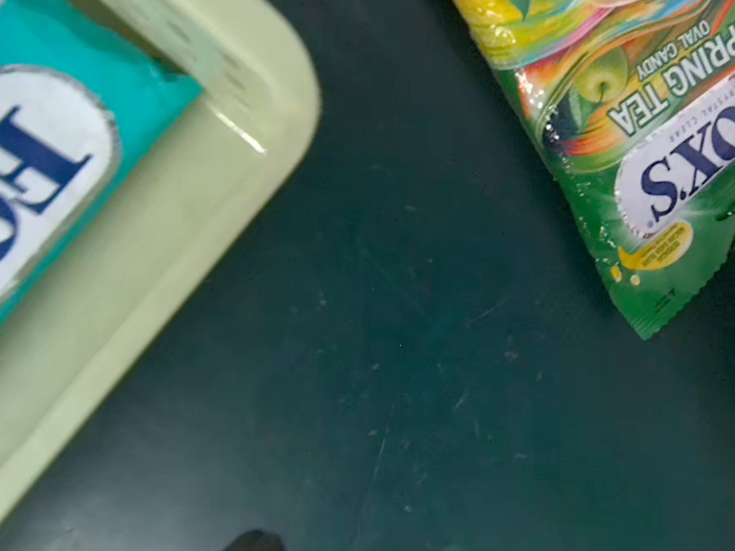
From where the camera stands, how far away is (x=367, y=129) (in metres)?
0.205

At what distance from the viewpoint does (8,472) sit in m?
0.118

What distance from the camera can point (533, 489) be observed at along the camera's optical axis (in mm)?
216

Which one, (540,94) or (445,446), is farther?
(445,446)

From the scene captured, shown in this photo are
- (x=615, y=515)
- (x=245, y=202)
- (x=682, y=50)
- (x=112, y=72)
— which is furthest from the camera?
(x=615, y=515)

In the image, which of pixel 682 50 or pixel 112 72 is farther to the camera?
pixel 682 50

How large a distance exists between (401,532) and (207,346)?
90 mm

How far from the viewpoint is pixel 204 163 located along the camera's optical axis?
19.5cm

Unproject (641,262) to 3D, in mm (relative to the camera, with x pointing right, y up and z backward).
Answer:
(102, 4, -195)

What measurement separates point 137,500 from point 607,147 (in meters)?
0.186

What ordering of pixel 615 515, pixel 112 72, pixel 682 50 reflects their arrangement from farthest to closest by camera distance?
pixel 615 515, pixel 682 50, pixel 112 72

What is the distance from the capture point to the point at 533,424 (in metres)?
0.215

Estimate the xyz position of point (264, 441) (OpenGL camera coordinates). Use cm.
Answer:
(-3.1, -5.1, -20.6)

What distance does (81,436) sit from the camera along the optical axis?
0.201 m

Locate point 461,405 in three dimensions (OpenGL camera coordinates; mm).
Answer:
(36, -45, -212)

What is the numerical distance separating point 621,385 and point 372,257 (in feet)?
0.369

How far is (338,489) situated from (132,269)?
9.3 centimetres

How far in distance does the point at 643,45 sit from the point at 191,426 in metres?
0.197

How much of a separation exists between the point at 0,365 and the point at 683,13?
243 mm

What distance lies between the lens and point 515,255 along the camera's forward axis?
0.213 meters

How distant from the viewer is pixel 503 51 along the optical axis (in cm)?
18.6

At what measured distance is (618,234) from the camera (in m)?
0.192

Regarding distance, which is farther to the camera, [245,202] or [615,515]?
[615,515]
